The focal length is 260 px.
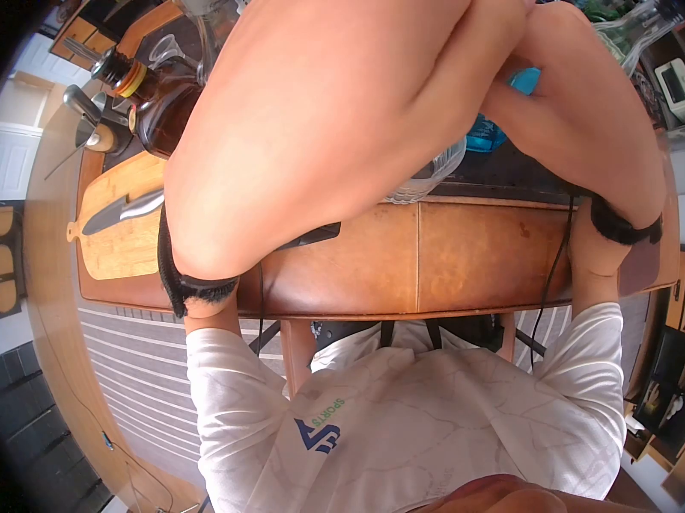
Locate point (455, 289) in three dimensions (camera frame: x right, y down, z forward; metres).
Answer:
(0.125, 0.036, 0.271)

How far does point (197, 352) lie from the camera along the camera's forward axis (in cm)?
20.7

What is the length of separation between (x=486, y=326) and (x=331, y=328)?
0.347 m

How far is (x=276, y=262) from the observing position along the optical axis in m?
0.291

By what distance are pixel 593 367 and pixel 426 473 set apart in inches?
7.65

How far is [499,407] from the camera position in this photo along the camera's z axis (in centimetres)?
23.4

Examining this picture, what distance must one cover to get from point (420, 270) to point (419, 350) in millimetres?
243

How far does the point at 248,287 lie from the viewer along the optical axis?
296mm

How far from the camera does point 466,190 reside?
10.29 inches

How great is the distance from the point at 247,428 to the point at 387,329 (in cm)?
34.3

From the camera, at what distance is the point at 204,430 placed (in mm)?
175

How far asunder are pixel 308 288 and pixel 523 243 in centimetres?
25.7

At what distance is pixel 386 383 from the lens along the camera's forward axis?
0.355 meters

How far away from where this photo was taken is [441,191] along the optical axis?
0.864ft

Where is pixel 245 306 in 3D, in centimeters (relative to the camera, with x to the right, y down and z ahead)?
(-11.7, 5.8, 29.5)

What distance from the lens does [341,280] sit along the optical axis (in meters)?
0.283

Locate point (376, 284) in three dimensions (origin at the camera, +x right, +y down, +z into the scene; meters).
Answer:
(0.036, 0.030, 0.279)

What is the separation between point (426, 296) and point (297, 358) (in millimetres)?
408
